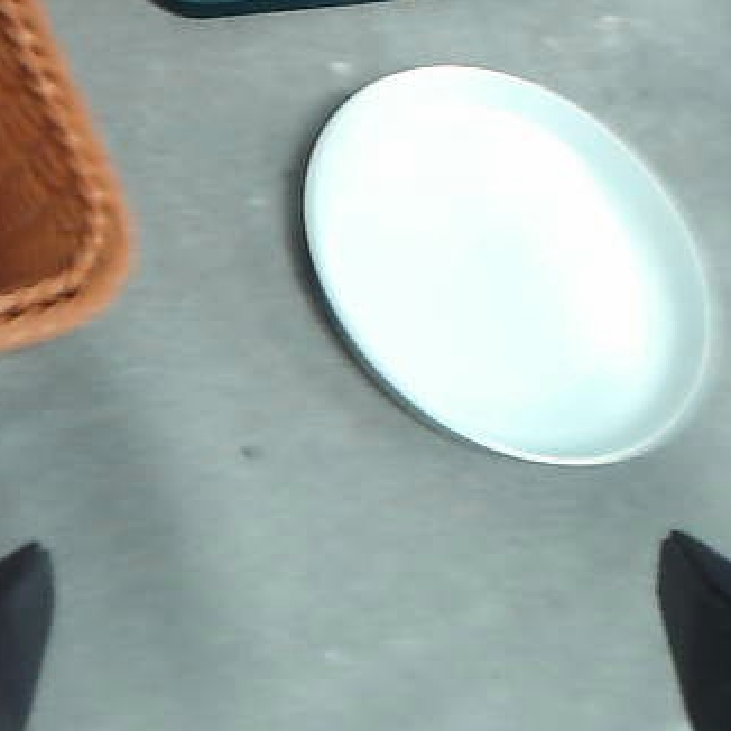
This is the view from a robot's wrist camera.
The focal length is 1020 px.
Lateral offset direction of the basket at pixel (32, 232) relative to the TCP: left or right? left
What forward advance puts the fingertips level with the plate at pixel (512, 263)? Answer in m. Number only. 0.311
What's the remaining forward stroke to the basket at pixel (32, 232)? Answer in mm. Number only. 201
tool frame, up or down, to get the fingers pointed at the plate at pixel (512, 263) down
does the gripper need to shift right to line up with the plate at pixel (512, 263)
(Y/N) Y
